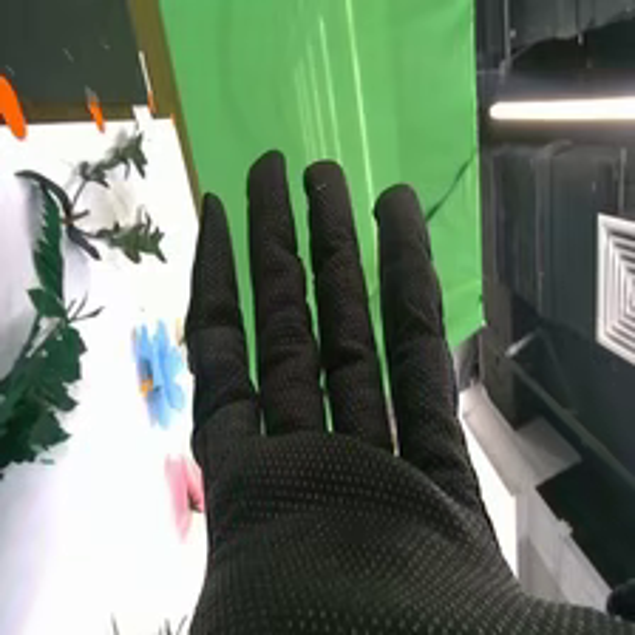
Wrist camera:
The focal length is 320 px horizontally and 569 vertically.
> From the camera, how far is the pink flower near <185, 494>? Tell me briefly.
Around 31 cm.
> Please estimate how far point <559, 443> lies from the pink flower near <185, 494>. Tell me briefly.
406 cm or so.
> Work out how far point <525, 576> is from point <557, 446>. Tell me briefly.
approx 83 cm
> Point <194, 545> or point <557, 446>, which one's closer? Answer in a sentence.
It looks like point <194, 545> is nearer.
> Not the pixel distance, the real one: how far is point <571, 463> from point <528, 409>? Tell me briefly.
About 48 cm, straight-line.
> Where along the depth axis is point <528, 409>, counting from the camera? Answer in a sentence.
Point <528, 409> sits about 355 cm away.
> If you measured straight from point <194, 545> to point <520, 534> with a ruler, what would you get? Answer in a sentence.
It comes to 387 cm.
